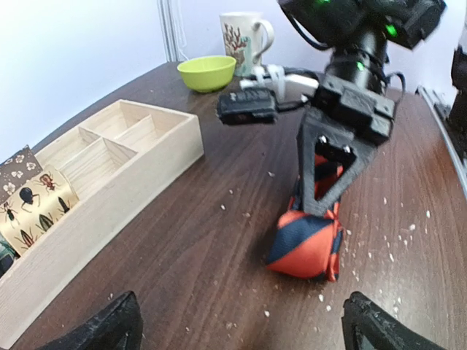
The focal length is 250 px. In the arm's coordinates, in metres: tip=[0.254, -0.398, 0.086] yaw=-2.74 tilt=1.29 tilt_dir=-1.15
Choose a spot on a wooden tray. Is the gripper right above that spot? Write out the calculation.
Wooden tray: pixel (127, 152)
Going straight down, the gripper lands at: (248, 344)
Offset right in the picture: about -0.121 m
Offset up in the picture: about 0.159 m
Picture right, in the arm's axes = (cos(yaw), sin(yaw)) = (cos(-2.74), sin(-2.74)) = (-0.920, -0.391)
Picture up, in the arm's axes = (-sin(yaw), cos(yaw)) = (0.391, -0.920)
Move = offset right * picture right + offset up * picture up = -0.121 * (-0.920, -0.391) + 0.159 * (0.391, -0.920) = (0.173, -0.099) m
Goal = tip + move = (0.254, -0.398) + (0.173, -0.099) = (0.427, -0.497) m
Distance to move = sqrt(0.173^2 + (-0.099)^2) = 0.199 m
Lined up (within 0.02 m)? 0.199 >= 0.02, so no
